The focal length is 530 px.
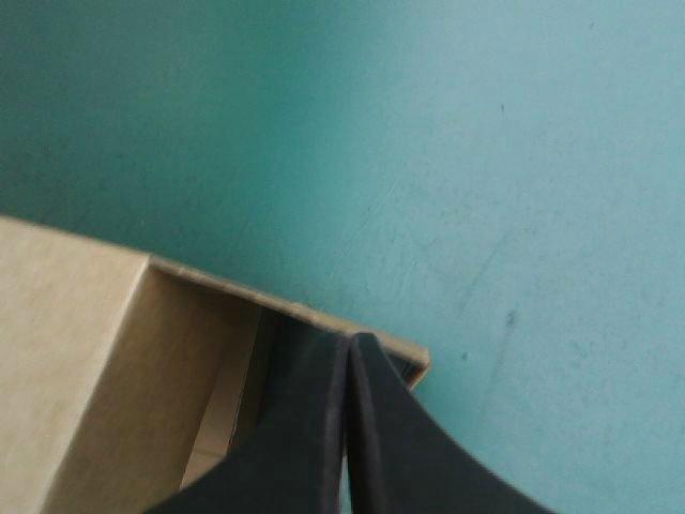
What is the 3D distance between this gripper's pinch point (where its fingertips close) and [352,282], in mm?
238

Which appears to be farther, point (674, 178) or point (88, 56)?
point (88, 56)

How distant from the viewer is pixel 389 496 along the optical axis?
2.44 inches

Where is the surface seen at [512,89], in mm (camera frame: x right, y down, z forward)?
(121, -101, 378)

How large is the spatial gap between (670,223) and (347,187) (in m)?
0.211

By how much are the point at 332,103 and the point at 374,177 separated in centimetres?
6.7

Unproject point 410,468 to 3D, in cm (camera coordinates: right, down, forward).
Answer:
(0.9, 3.1, 7.0)

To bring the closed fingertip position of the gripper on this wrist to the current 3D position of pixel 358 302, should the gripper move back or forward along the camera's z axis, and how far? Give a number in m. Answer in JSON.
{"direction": "forward", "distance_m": 0.234}

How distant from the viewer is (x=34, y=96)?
0.432 meters

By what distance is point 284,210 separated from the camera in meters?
0.380

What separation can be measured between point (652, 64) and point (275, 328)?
0.316 m

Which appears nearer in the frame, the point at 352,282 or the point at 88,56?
the point at 352,282

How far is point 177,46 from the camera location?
0.425 meters

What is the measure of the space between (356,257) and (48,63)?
0.998 ft

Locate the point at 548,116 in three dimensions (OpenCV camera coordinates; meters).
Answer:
(0.144, -0.080, 0.369)

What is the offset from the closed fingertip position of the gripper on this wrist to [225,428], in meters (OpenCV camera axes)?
(-0.071, 0.086, 0.198)

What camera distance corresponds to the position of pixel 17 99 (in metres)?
0.434

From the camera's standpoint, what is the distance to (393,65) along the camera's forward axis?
39.5 cm

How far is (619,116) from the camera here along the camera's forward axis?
1.190ft

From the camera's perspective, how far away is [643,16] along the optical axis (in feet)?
1.239

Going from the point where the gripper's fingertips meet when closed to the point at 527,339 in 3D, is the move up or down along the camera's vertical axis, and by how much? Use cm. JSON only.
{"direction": "down", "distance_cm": 3.6}

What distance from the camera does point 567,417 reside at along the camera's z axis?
322 millimetres

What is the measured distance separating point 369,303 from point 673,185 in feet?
0.694

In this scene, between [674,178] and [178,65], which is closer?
[674,178]

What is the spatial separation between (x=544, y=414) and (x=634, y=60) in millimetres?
248
